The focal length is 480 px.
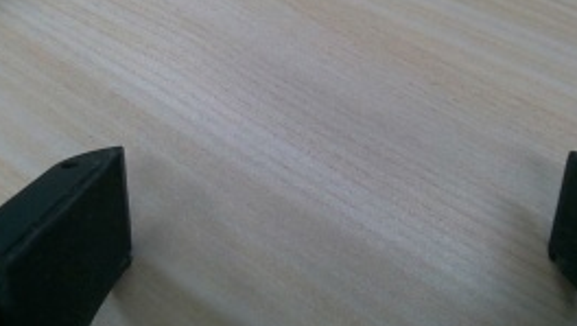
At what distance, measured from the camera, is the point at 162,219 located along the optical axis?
10.3cm

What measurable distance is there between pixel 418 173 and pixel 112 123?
72 millimetres

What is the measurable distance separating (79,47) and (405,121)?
0.281ft

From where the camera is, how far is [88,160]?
0.077m

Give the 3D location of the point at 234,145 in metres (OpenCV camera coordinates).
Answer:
(-0.012, -0.004, 0.111)

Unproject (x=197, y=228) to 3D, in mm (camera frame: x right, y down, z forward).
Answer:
(-19, 14, 103)

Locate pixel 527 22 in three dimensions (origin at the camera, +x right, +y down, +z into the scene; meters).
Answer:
(0.064, -0.038, 0.125)

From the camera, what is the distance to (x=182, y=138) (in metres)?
0.111

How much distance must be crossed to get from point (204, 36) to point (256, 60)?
0.64 inches

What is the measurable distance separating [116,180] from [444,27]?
9.2 cm

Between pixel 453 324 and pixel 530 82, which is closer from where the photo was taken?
pixel 453 324

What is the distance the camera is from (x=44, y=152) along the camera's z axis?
0.110 metres

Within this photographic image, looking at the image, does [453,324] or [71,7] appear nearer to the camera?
[453,324]

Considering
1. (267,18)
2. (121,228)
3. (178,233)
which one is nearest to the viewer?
(121,228)

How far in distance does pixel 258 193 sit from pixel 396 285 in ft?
0.113

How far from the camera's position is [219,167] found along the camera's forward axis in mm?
108

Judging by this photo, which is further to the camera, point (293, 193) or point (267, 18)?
point (267, 18)

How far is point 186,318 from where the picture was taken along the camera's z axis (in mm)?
95

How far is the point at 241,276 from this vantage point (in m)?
0.099

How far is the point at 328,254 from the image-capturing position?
0.328 ft

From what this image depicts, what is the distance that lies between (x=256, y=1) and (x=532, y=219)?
0.287ft

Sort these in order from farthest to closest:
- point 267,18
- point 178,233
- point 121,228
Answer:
point 267,18 → point 178,233 → point 121,228

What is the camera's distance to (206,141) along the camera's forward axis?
11.1cm
